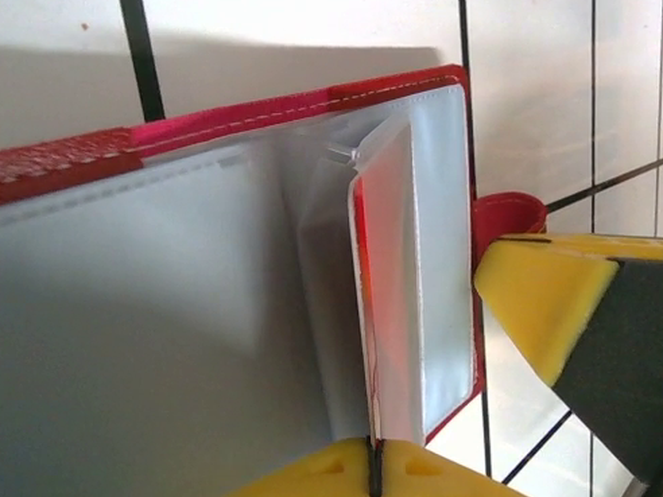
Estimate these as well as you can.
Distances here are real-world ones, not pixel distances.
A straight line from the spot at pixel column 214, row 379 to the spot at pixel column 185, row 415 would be 0.8 centimeters long.
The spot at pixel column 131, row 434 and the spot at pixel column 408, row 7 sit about 11.9 centimeters from each other.
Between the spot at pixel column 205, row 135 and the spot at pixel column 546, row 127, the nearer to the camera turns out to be the spot at pixel column 205, row 135.
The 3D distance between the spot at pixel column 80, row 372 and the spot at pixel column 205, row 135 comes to 4.4 centimeters.
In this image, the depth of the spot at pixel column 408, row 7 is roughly 14.0 centimeters.
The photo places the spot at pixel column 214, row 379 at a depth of 10.1 centimeters.
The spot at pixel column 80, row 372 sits 8.5 centimeters from the camera.
